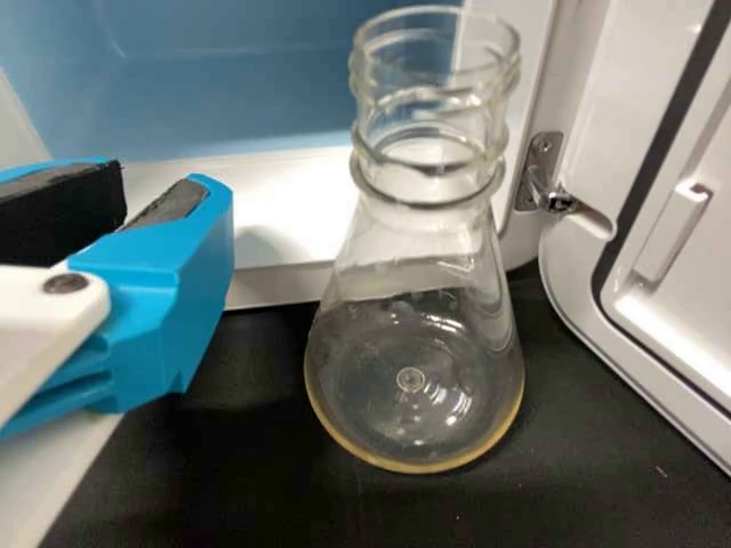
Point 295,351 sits 22 cm from the camera.
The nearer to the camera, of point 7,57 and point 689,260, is point 689,260.
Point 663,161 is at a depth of 15 cm.
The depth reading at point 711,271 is 16 cm.
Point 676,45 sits 13 cm from the camera.
